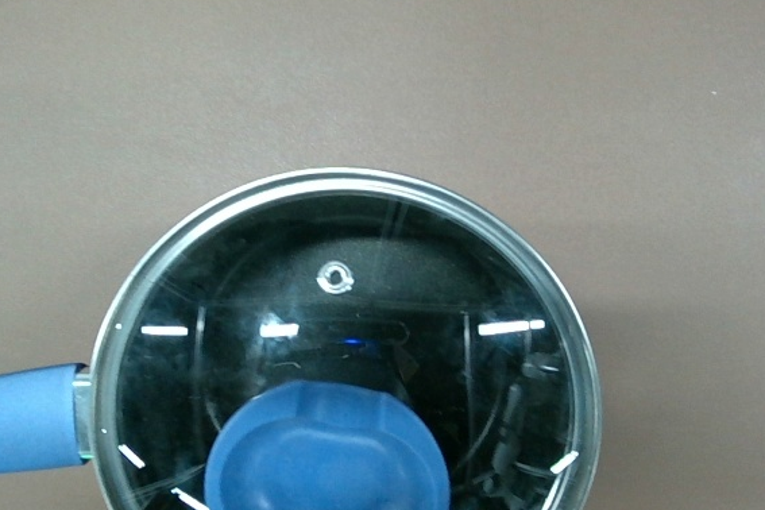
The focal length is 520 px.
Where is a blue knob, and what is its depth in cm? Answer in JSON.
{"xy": [328, 486], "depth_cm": 13.1}
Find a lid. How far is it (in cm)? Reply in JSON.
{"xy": [350, 277], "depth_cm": 16.9}
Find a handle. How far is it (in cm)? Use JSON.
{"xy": [2, 424], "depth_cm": 19.1}
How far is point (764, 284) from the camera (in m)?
0.255
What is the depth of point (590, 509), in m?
0.274
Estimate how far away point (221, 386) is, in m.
0.167
